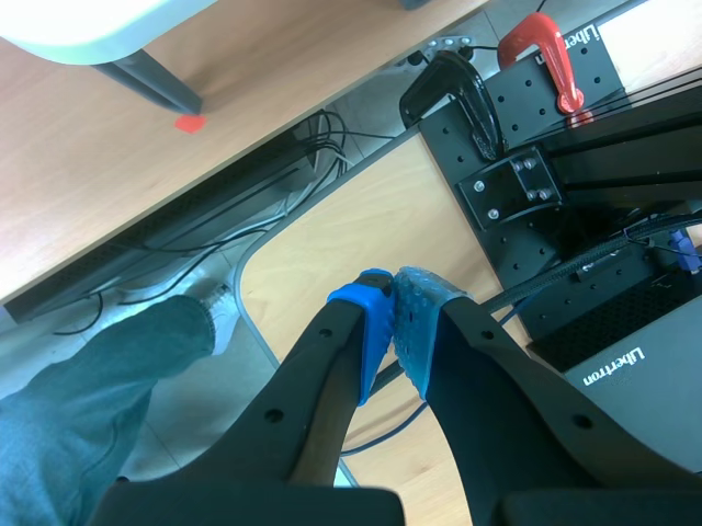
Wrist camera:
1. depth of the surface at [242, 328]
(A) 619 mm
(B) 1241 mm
(B) 1241 mm
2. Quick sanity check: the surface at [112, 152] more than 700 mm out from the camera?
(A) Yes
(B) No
(B) No
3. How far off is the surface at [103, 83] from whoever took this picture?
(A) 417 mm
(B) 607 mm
(A) 417 mm
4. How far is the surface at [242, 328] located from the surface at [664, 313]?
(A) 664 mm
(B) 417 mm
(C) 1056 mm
(C) 1056 mm
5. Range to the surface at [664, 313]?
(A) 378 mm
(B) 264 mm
(A) 378 mm
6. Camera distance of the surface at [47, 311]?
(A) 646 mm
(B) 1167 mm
(A) 646 mm
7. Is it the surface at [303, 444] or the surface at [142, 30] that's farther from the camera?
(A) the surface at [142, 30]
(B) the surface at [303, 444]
(A) the surface at [142, 30]
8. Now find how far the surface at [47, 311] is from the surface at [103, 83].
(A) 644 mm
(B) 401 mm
(B) 401 mm
